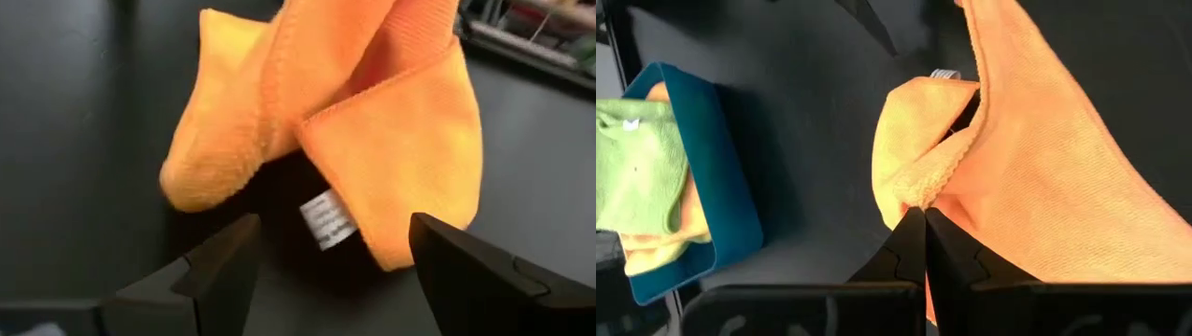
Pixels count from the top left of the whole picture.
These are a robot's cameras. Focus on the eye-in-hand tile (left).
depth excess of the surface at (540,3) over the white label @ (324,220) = 1.593 m
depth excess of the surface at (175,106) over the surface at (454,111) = 0.055 m
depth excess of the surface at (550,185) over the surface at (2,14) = 0.062 m
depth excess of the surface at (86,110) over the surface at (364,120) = 0.042 m
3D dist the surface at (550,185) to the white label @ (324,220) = 0.252 m
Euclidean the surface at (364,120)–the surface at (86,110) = 0.150 m
